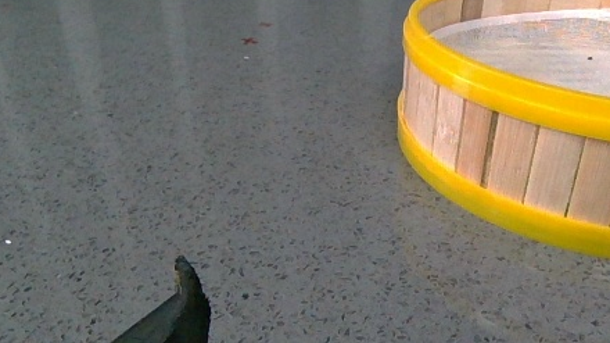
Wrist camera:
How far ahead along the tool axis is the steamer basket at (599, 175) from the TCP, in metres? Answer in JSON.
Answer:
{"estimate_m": 0.106}
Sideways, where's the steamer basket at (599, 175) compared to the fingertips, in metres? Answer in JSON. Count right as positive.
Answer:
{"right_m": 0.073}
